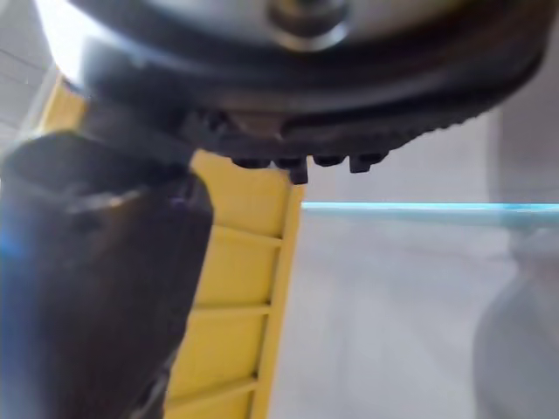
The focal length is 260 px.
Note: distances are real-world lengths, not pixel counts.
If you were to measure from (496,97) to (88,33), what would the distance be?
0.077 metres

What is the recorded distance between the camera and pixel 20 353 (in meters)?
0.039

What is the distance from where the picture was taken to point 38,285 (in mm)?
42

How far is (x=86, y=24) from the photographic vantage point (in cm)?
4.6

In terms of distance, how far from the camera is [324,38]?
0.048m

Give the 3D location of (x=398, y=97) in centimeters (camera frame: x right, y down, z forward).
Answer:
(2.0, -2.1, 4.7)

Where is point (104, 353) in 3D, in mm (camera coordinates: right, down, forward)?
(-35, 27, 51)

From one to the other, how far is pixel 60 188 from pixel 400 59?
5.8cm

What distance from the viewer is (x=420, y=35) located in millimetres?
43

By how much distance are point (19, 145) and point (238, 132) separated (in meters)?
0.035

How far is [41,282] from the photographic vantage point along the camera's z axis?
0.138 ft

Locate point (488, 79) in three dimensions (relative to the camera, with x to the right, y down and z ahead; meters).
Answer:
(0.038, -0.026, 0.049)

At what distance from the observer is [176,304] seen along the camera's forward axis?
0.061m

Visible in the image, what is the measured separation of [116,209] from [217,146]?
0.023 m

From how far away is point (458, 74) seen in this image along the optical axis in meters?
0.046

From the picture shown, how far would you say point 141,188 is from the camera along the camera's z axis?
44 millimetres
